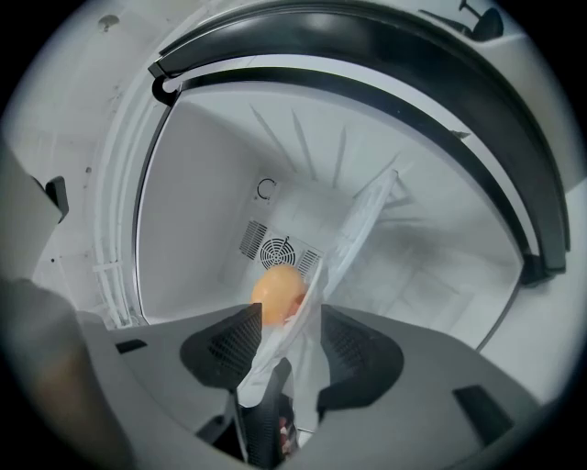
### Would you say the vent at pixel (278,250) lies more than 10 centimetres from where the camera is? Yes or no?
Yes

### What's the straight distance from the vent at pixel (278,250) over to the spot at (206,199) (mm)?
174 millimetres

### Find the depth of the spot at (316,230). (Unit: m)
0.280 metres

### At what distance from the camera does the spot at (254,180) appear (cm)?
27.9 centimetres

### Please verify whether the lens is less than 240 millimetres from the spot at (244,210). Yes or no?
No

